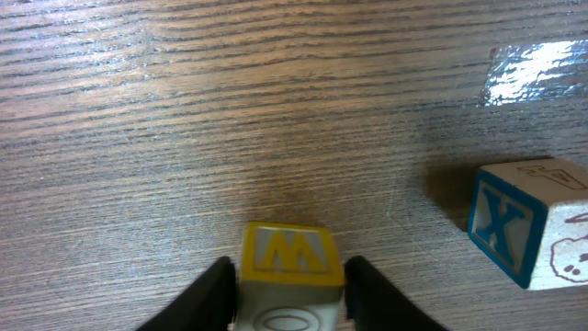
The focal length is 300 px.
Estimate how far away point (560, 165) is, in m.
0.10
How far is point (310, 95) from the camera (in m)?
0.09
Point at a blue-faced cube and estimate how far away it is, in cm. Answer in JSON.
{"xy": [527, 230], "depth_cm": 8.7}
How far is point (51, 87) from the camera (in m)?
0.09
